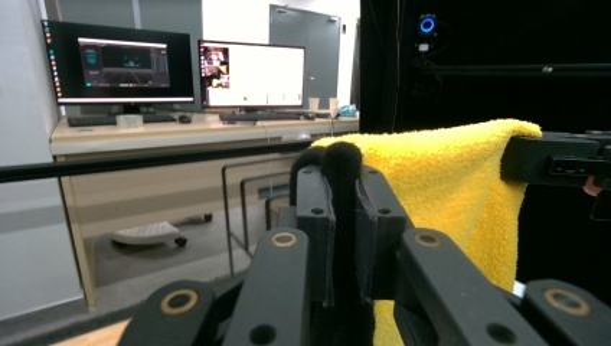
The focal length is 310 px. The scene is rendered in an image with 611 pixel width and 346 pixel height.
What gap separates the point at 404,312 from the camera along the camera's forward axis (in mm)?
74

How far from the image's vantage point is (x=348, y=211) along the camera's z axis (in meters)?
0.094

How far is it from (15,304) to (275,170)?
117.1cm

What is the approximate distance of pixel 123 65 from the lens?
4.933 ft

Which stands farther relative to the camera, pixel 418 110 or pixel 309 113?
pixel 309 113

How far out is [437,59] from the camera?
1.442m

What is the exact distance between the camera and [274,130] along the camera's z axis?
1.554 m

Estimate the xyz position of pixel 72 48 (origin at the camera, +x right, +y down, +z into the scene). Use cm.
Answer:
(-104.9, -56.1, 139.4)

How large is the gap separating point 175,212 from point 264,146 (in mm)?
578

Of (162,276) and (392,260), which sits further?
(162,276)

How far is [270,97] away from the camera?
187.3cm

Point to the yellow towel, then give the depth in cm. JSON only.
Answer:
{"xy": [446, 188], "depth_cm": 14.1}

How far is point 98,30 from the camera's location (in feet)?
4.673

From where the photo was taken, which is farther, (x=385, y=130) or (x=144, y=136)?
(x=385, y=130)

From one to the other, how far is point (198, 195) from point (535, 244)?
1426mm

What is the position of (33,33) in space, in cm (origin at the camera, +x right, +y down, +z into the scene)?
(-100.8, -51.6, 115.1)

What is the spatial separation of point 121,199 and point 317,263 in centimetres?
145.8

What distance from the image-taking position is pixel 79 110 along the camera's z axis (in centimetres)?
153.2
